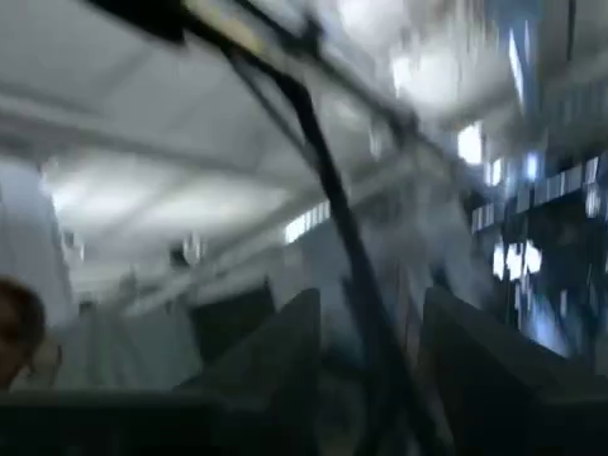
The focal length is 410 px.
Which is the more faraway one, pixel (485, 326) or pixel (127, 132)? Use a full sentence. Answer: Seen from the camera, of pixel (485, 326) and pixel (127, 132) the further one is pixel (127, 132).
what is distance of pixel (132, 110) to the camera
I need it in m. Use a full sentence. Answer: The scene depth at pixel (132, 110) is 1.74 m.
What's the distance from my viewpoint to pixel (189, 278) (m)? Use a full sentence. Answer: Seen from the camera, pixel (189, 278) lies at a depth of 2.82 m.
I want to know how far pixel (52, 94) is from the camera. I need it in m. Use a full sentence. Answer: Relative to the camera, pixel (52, 94) sits at a depth of 1.57 m.
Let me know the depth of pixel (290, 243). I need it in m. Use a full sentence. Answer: The range from the camera to pixel (290, 243) is 2.69 m.
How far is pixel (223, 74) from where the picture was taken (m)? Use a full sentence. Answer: Along the camera's viewing axis, pixel (223, 74) is 1.68 m out.
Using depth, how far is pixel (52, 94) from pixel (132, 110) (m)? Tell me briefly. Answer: Straight-line distance, pixel (52, 94) to pixel (132, 110): 0.27 m.
